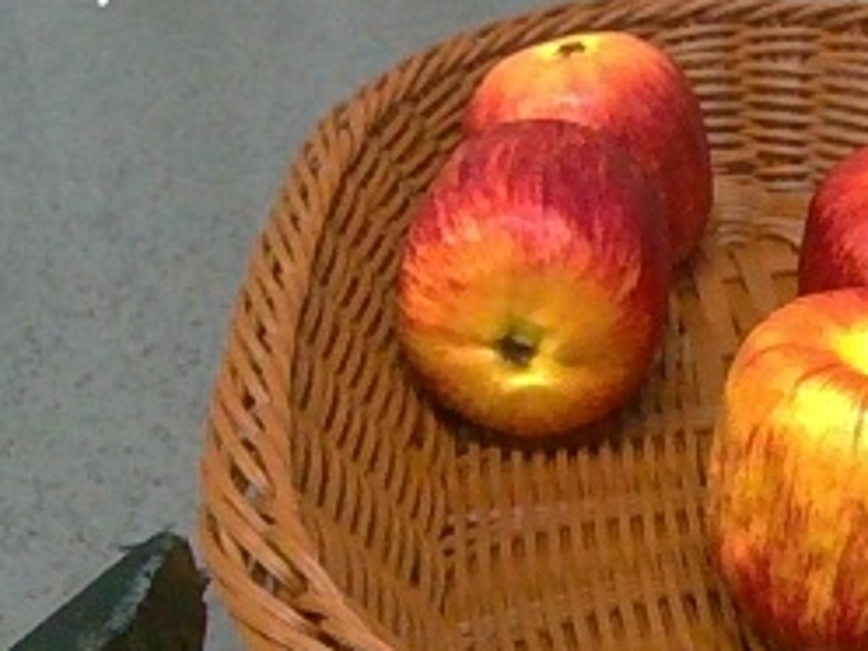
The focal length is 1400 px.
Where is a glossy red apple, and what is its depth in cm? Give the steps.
Position in the image: (607, 82)
Edges: (512, 55), (713, 183)
Size in the image = √((713 − 512)² + (183 − 55)²) = 238 px
Real size ≈ 6.6 cm
Distance from the camera = focal length × real size / size in the image = 1400 × 6.6 / 238 = 38.8 cm
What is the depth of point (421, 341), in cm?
31.9
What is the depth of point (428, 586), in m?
0.286
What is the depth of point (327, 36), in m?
0.607
